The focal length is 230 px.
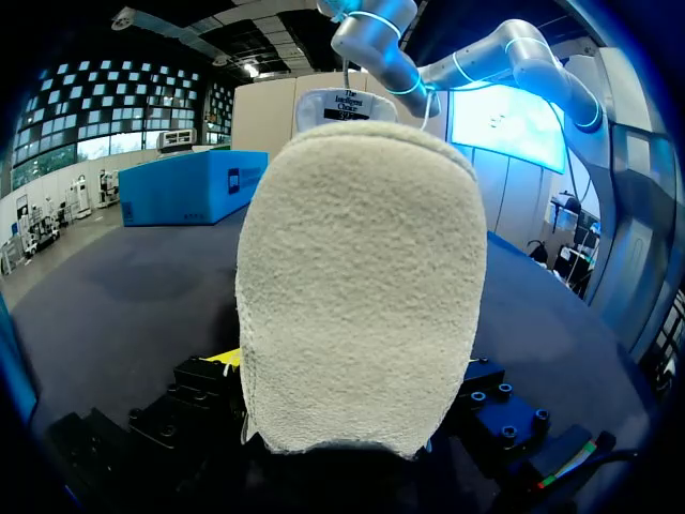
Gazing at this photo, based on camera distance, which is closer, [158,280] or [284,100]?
[158,280]

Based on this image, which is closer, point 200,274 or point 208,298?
point 208,298

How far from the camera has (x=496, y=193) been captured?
6.304ft

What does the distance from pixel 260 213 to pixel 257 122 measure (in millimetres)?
2786

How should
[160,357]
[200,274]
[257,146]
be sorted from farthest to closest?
[257,146] → [200,274] → [160,357]

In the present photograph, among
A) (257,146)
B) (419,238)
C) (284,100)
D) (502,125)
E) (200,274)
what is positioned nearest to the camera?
(419,238)

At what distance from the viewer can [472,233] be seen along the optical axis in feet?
0.140

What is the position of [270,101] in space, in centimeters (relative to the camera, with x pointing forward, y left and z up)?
(199.8, 79.4, 182.4)

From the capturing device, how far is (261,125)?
84.08 inches

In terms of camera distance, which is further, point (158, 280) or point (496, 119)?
point (496, 119)

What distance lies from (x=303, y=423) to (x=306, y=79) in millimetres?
2704

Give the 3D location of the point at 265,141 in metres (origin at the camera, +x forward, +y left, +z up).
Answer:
(2.211, 0.844, 1.367)

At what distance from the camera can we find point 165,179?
323mm

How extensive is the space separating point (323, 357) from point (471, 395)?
0.053 meters

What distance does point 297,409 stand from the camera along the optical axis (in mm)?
45

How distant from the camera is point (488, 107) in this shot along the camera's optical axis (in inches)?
49.60

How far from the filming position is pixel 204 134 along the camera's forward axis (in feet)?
14.401

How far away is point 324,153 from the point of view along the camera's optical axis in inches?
1.58

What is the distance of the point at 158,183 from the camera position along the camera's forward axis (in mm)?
325

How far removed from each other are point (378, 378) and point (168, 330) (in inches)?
6.84

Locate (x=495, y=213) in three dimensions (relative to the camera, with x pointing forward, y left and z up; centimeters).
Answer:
(201.8, -169.0, 53.4)

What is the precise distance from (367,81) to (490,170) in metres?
1.543

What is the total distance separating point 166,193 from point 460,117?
2131 mm
